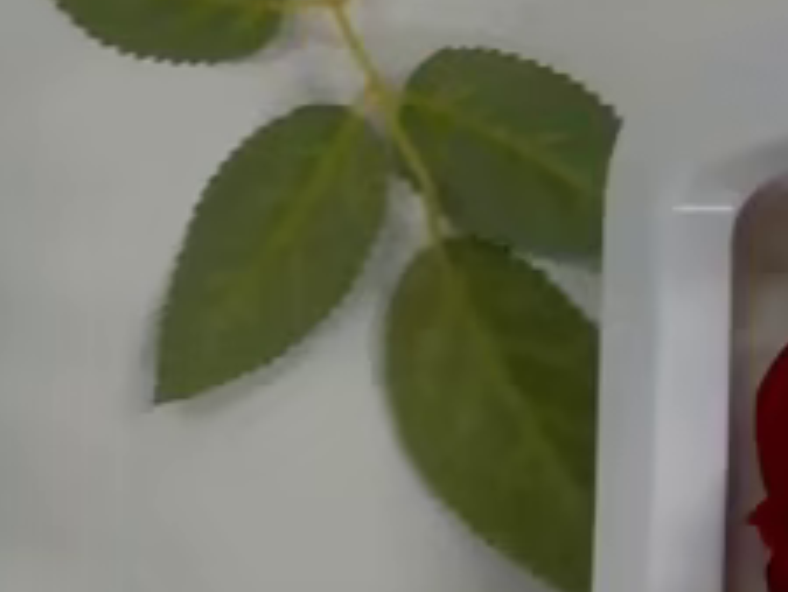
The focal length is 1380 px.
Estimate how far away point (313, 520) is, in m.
0.252
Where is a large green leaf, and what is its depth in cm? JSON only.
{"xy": [492, 380], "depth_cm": 24.9}
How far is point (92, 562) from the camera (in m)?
0.250
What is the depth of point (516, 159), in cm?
24.7
